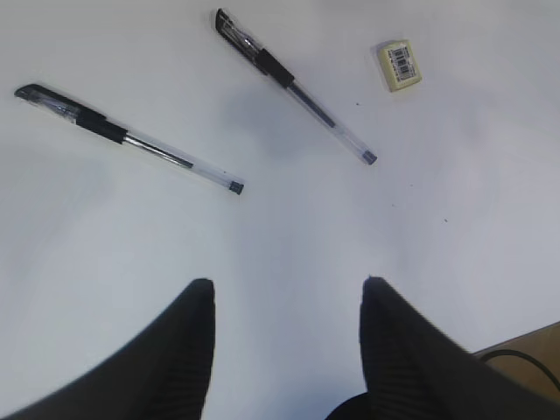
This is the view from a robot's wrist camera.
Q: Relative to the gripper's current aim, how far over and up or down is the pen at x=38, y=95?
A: 15.3 centimeters left, 3.4 centimeters up
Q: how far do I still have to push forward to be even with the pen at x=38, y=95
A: Approx. 17.0 centimeters
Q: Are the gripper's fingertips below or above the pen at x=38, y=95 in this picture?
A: Below
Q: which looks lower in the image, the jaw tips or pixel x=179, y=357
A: Pixel x=179, y=357
